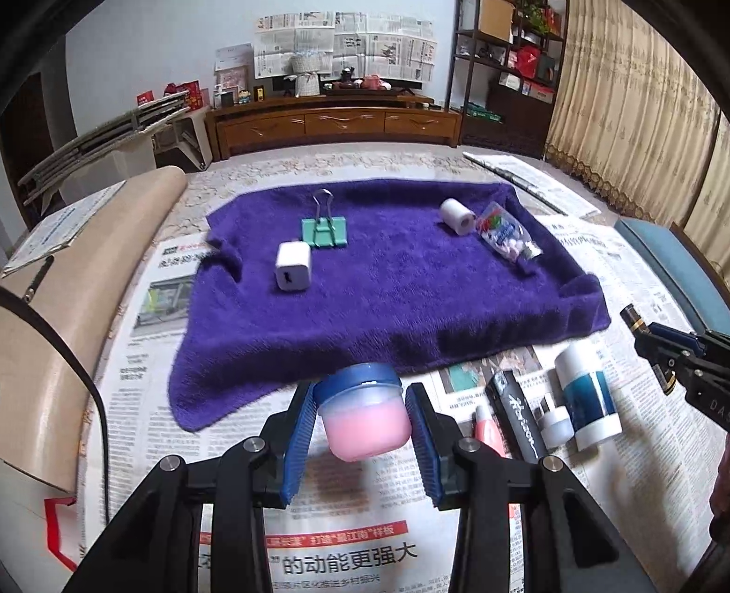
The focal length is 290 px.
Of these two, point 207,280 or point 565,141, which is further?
point 565,141

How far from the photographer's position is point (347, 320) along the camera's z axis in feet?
0.69

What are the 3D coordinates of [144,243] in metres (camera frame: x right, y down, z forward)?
(-0.273, -0.072, 0.278)

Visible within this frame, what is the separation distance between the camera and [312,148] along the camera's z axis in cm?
177.4

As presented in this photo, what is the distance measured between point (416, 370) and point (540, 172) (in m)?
0.64

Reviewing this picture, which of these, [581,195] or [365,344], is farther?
[581,195]

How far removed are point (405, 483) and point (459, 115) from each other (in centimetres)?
239.2

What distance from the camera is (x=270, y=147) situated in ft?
5.83

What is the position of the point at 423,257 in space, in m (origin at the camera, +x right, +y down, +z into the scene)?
(0.054, -0.037, 0.264)

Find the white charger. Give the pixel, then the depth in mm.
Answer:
(294, 267), 213 mm

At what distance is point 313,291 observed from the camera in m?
0.23

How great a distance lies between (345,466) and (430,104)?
2.50 m

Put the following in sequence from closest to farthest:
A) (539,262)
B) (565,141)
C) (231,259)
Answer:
(231,259) < (539,262) < (565,141)

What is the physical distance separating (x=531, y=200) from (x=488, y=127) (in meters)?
2.18

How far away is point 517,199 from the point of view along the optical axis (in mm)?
340

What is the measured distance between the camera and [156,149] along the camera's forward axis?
4.634 feet

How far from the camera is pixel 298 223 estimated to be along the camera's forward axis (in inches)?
11.53

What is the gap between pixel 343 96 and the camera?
5.313ft
